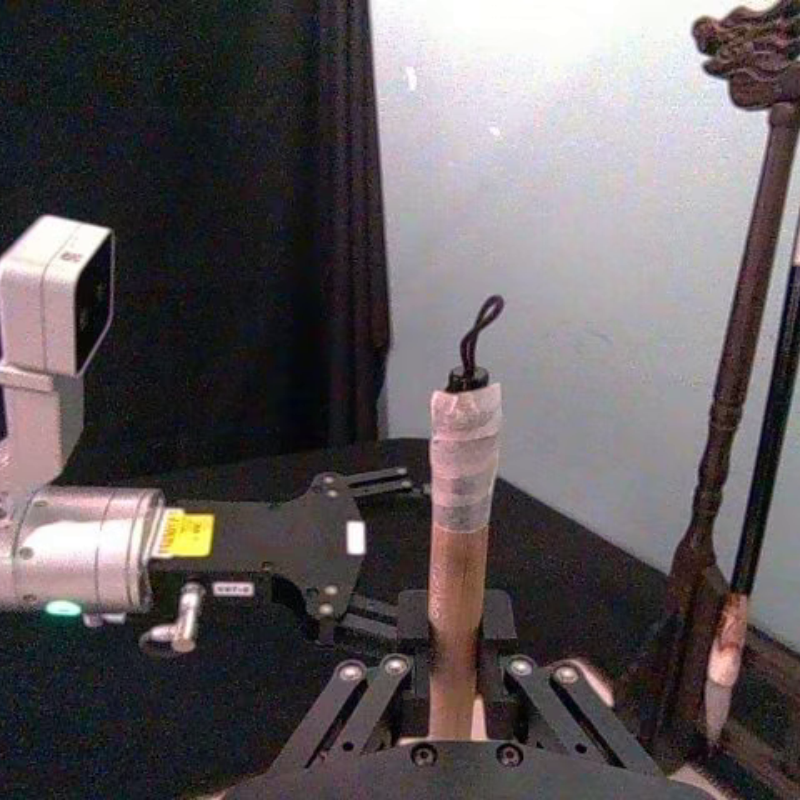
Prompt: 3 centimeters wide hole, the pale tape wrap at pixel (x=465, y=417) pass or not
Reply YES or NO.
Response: YES

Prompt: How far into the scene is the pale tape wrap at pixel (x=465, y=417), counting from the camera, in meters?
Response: 0.117 meters

